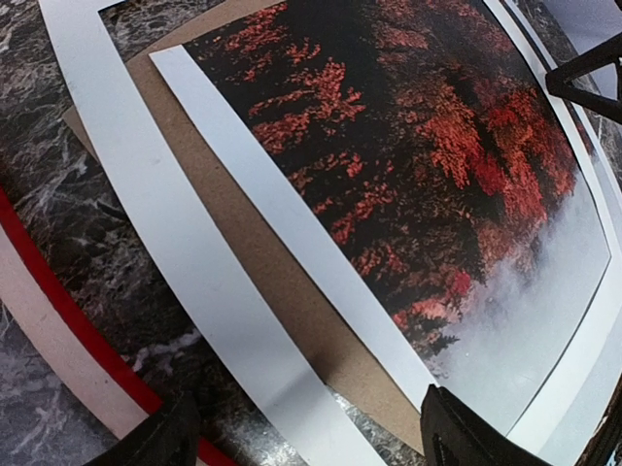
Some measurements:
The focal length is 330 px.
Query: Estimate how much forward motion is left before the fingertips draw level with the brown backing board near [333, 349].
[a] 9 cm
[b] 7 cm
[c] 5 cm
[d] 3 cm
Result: d
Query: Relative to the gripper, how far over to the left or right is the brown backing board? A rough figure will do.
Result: 1 cm to the right
